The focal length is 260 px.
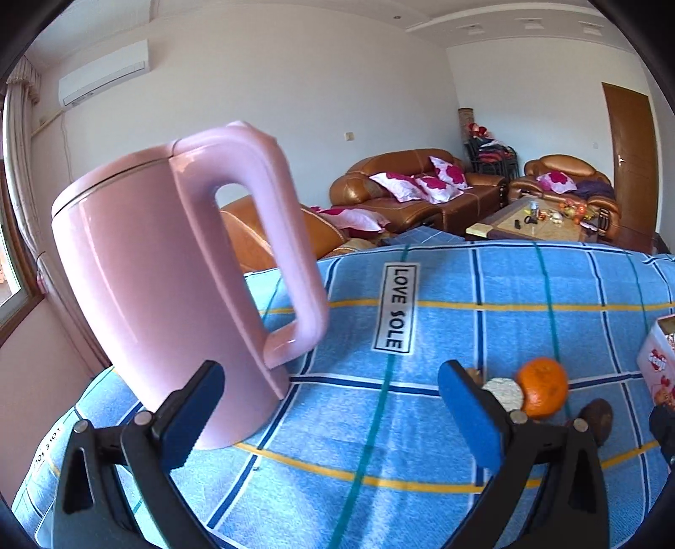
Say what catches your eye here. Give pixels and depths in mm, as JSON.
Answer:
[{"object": "orange", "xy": [541, 388], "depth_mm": 118}, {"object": "pink kettle", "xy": [168, 287], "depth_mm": 125}]

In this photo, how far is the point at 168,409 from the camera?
0.07m

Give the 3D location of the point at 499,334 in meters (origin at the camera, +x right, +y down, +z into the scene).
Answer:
(0.147, 0.040, 0.187)

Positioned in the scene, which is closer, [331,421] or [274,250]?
[274,250]

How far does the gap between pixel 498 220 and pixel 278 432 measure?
1.65m

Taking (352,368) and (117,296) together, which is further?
(352,368)

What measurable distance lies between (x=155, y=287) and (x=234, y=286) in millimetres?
55

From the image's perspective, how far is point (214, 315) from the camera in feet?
0.49

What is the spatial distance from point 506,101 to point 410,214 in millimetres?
3169

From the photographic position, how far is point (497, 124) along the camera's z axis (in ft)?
9.01

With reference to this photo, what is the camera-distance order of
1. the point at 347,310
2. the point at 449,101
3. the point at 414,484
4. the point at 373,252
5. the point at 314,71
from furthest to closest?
the point at 449,101 → the point at 314,71 → the point at 373,252 → the point at 347,310 → the point at 414,484

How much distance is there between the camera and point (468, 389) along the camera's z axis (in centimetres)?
8.2

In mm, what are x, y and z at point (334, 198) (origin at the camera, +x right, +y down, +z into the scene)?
(40, -831, 2288)

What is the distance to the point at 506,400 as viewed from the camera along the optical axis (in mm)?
126

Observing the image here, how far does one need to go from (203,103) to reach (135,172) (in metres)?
2.14

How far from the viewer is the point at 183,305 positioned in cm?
13.3

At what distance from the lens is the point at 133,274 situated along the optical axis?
0.11m

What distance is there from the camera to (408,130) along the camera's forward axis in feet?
8.66
